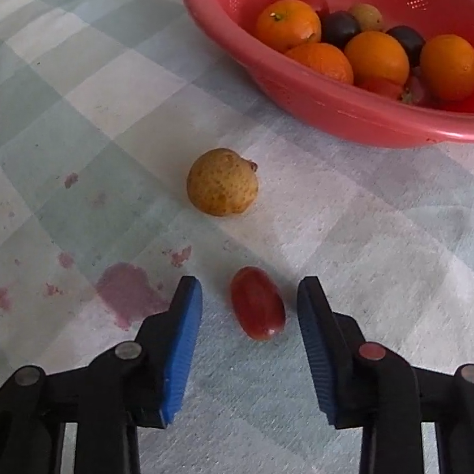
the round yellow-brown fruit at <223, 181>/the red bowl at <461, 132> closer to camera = The red bowl
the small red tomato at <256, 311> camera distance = 4.5 in
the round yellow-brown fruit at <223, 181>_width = 1.1 in
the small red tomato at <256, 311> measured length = 1.0 in
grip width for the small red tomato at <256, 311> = 0.7 in
